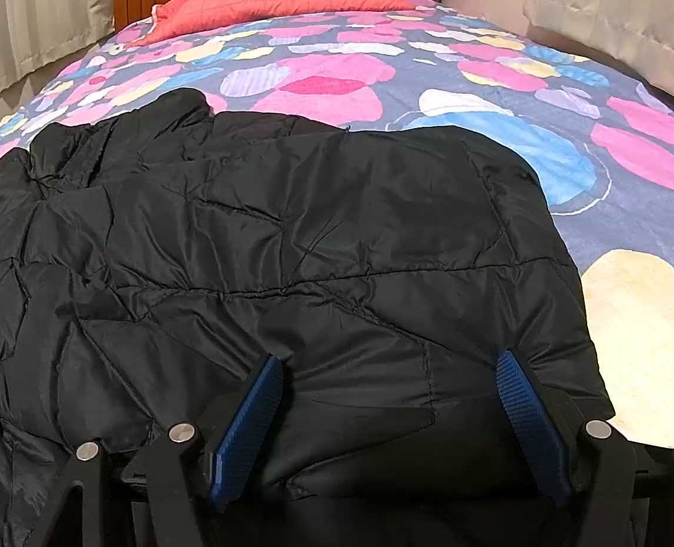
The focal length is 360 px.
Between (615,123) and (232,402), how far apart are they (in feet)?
1.414

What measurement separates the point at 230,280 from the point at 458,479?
0.105 m

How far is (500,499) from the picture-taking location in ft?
0.292

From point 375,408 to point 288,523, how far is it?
0.151ft

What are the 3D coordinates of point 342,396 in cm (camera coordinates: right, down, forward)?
(0.1, 3.9, 11.2)

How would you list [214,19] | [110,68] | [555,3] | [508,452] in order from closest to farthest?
[508,452] → [555,3] → [110,68] → [214,19]

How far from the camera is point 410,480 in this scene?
0.093 meters

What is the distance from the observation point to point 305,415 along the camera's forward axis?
107mm

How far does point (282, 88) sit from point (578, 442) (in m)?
0.377

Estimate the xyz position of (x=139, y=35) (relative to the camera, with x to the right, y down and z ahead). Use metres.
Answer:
(-0.824, -0.913, 1.044)

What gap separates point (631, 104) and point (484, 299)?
1.569ft

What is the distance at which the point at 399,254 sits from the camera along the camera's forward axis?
131mm

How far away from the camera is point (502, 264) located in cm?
12.5

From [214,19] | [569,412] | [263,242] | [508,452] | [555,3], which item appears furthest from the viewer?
[214,19]

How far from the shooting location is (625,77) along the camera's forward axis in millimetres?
400

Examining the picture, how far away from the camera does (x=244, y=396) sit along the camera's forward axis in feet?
0.300

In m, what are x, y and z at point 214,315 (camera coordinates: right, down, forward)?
(-0.045, 0.015, 0.128)

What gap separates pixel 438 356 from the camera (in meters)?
0.113

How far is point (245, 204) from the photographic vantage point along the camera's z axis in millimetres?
157

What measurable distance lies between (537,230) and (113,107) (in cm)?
52.9

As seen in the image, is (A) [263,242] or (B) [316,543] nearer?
(B) [316,543]

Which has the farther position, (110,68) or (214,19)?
(214,19)

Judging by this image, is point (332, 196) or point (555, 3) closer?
point (332, 196)
